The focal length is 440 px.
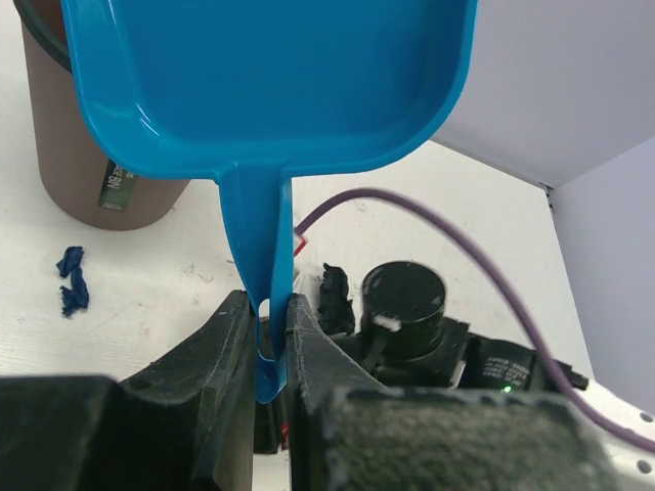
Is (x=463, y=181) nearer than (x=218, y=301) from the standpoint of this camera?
No

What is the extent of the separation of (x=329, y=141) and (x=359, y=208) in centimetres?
56.2

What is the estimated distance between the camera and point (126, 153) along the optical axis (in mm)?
130

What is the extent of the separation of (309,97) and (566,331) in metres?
0.864

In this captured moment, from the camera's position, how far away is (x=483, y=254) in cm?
76.0

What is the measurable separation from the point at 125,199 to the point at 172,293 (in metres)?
0.126

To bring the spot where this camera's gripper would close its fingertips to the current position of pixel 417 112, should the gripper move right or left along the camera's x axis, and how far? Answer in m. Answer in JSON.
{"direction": "right", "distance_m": 0.045}

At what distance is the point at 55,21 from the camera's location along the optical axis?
305 millimetres

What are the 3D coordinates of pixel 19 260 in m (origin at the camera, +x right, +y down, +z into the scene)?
(-0.309, 0.015, 0.416)

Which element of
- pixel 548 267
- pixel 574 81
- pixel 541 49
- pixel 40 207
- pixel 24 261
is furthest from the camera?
pixel 548 267

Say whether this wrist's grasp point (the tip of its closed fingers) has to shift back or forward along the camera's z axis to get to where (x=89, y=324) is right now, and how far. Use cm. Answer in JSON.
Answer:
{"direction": "forward", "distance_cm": 28.0}

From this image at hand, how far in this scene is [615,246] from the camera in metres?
0.936

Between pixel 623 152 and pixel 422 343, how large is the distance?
2.959 feet

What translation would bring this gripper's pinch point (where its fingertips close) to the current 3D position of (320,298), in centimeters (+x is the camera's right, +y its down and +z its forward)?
(1.0, 4.9, 42.7)

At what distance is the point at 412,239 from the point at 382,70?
613 mm

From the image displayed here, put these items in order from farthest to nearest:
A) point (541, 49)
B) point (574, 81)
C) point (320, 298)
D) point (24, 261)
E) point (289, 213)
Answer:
point (574, 81) → point (541, 49) → point (320, 298) → point (24, 261) → point (289, 213)

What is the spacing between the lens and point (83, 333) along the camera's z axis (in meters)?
0.422

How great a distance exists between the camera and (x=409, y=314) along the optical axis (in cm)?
28.6

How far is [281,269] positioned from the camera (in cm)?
13.3

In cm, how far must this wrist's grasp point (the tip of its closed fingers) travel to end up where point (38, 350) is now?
36.5

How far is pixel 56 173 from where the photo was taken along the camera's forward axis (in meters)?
0.397

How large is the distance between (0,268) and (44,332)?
7.8cm

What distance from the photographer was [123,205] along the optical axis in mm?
419

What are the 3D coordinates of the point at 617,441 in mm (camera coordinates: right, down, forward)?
(181, 123, 291)

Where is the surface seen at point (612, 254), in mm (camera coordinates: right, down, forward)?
(569, 18, 937)

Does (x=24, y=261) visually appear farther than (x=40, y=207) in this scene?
No

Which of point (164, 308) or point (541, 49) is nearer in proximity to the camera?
point (164, 308)
